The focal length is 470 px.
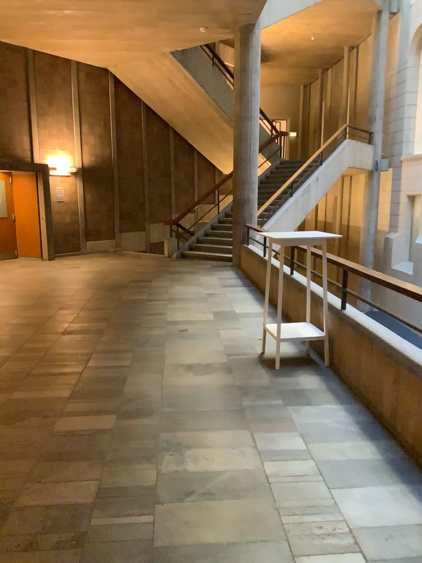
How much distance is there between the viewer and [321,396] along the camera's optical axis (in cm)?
359

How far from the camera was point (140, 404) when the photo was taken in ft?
11.2

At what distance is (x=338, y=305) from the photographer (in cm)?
416

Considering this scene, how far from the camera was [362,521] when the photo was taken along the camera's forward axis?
2.21m

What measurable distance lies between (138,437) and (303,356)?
6.48 ft

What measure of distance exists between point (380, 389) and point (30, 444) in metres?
2.31

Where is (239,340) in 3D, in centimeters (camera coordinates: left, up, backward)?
(-31, -68, -486)

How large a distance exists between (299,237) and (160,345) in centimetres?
177

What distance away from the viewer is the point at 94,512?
2262mm

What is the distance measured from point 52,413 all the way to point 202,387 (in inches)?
44.8

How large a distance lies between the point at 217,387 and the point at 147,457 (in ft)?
3.62

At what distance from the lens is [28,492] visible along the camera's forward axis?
241cm

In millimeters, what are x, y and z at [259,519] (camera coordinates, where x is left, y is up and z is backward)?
(-233, -1149, -2209)

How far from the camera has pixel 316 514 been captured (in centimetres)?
225

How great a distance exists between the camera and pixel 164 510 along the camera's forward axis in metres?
2.28

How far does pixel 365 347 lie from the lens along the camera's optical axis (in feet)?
11.5

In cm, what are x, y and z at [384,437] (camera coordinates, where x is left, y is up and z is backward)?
(-111, -104, -299)

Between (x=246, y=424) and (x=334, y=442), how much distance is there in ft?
1.89
